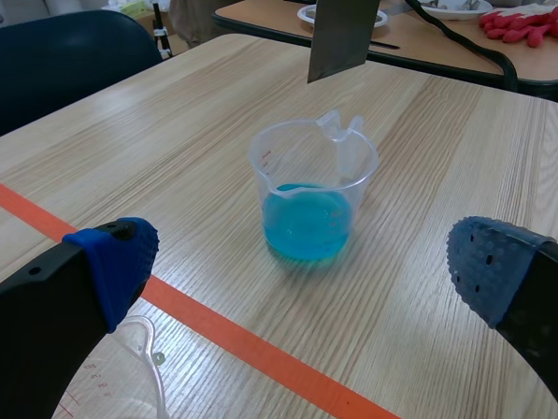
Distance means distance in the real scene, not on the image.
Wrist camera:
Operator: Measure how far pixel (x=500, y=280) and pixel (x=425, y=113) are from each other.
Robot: Close to 45.9 cm.
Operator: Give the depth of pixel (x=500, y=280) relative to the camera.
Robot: Its depth is about 8.7 cm.
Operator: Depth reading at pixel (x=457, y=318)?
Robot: I'd estimate 26.6 cm.
